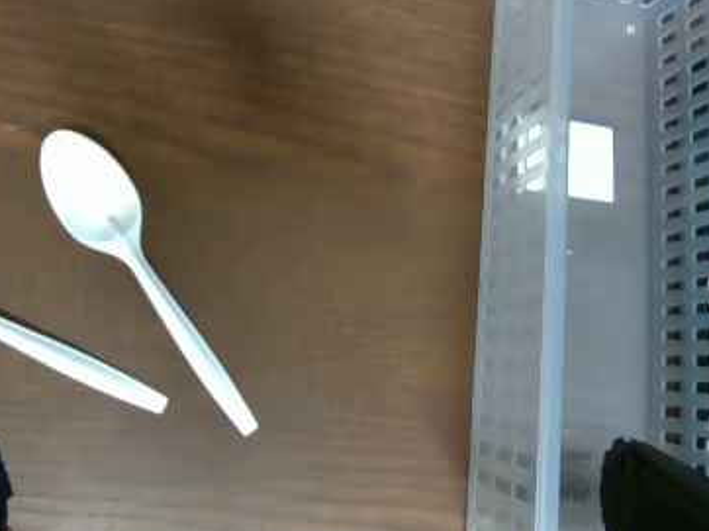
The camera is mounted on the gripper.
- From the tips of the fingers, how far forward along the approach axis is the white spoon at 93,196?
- 8.5 in
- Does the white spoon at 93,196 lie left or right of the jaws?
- Left
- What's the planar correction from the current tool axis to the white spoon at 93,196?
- 3.9 in to the left and 1.5 in down
